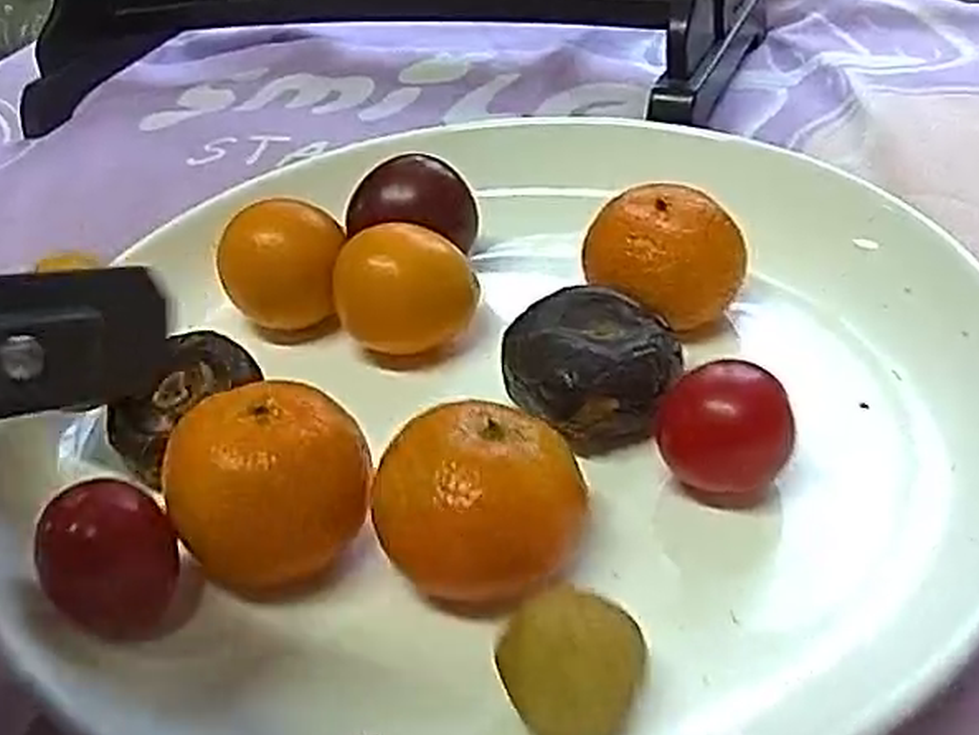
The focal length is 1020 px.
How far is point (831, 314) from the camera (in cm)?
27.4
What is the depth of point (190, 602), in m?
0.22
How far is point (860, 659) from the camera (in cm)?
18.6
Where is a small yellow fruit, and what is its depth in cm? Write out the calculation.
Position in the image: (570, 668)
Edges: (515, 609), (631, 726)
Apparent size = √((631 - 515)² + (726 - 609)²) = 165 px
True size ≈ 3.1 cm
Depth = focal length · true size / apparent size = 1020 · 3.1 / 165 = 19.2 cm
